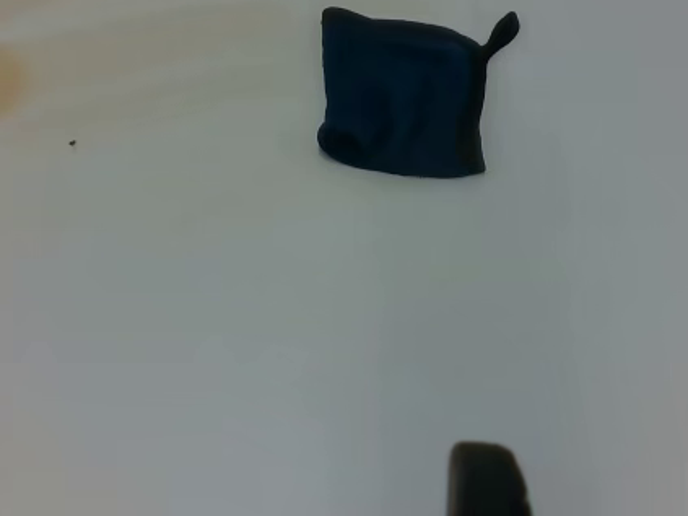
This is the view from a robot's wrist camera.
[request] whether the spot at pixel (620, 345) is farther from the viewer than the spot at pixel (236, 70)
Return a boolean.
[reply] False
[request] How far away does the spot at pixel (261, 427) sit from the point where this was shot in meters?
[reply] Around 0.496 meters
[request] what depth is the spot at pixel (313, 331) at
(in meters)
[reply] Around 0.524 meters
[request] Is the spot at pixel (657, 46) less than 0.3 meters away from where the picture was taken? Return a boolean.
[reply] False
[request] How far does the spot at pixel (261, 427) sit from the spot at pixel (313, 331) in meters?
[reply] Around 0.059 meters
